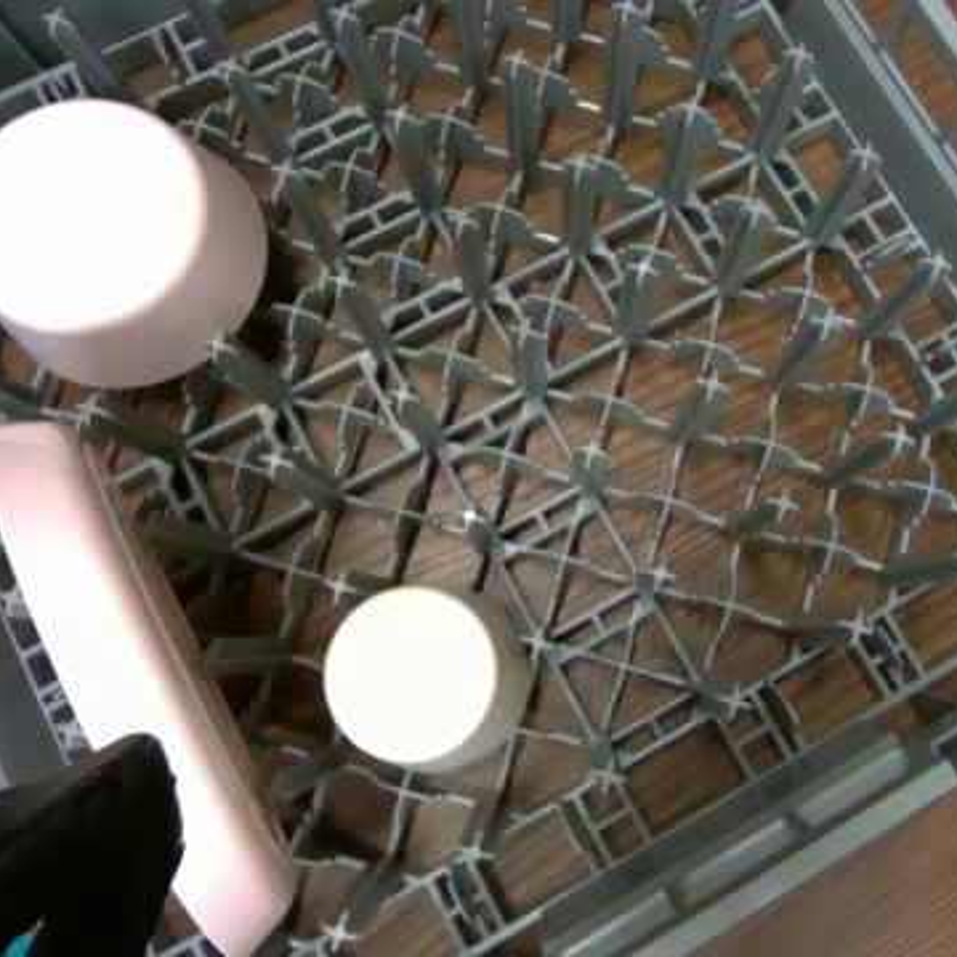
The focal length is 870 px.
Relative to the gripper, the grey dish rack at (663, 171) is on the right.
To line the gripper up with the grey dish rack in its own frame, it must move 0.032 m up.
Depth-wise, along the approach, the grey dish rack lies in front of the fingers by 0.367 m.
